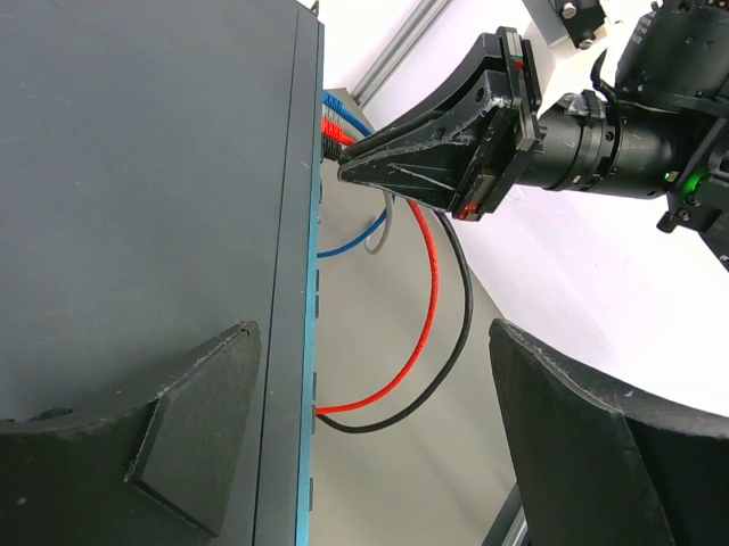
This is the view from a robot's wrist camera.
Operator: What is the distance between the camera and the spot at pixel (338, 360)?
A. 306 mm B. 560 mm
Robot: B
Operator: What is the distance between the camera and the spot at pixel (400, 518)?
A. 512 mm B. 969 mm
Robot: A
Operator: What is the distance between the camera and the spot at pixel (292, 172)?
A. 1158 mm B. 666 mm C. 220 mm D. 383 mm
Robot: C
Operator: What is the distance between the camera and the spot at pixel (156, 315)?
A. 72 mm B. 149 mm
Robot: B
Operator: What is the distance between the camera and the spot at pixel (147, 223)?
A. 160 mm B. 96 mm C. 57 mm D. 34 mm
Robot: A
Operator: What is the distance between the camera and the spot at pixel (289, 504)?
A. 223 mm B. 329 mm C. 484 mm D. 151 mm
Robot: D
Operator: The spot at pixel (711, 133) is how far from the camera?
A. 730 mm B. 246 mm C. 424 mm D. 1257 mm
Robot: B
